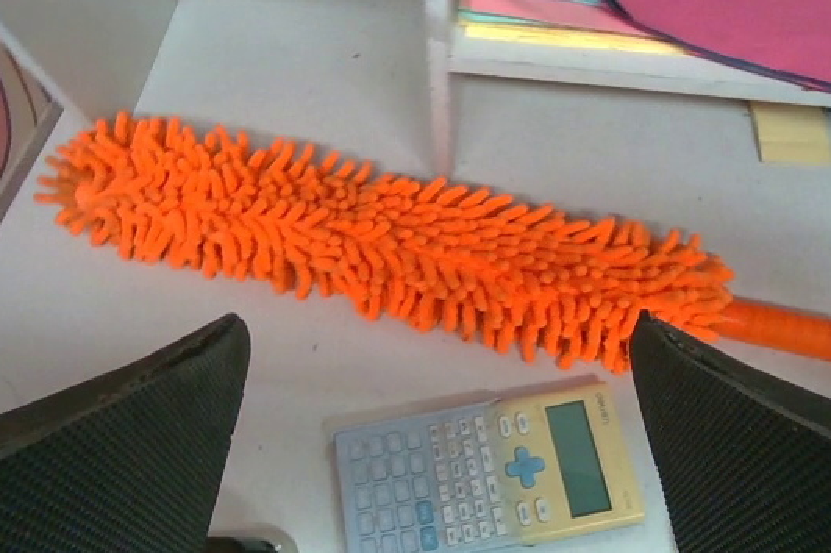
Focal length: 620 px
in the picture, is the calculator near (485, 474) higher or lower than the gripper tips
The calculator near (485, 474) is lower in the picture.
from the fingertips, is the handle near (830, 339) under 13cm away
Nope.
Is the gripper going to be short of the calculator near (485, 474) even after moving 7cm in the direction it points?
Nope.
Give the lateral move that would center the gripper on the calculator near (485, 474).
2cm right to line up with the calculator near (485, 474).
